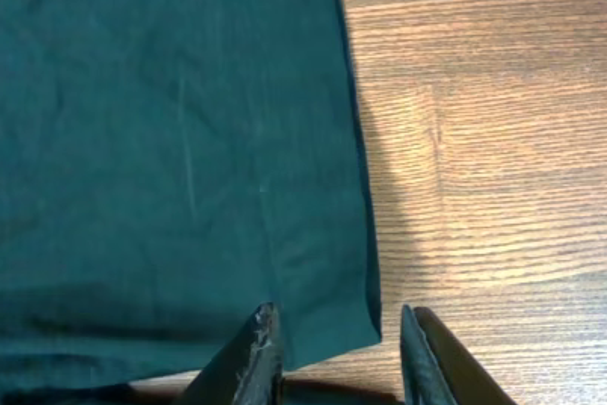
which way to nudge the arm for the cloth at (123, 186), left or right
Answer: Left
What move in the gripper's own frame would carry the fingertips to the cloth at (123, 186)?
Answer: Left: 4.6 inches, down: 2.0 inches, forward: 5.7 inches
